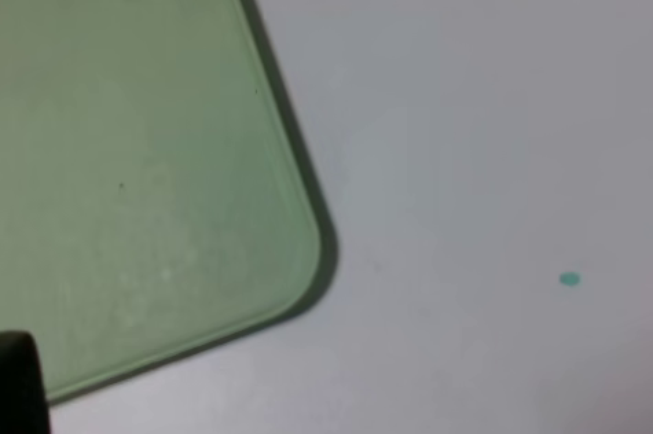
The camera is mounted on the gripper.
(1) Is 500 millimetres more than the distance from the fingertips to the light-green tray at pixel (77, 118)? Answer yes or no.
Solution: yes
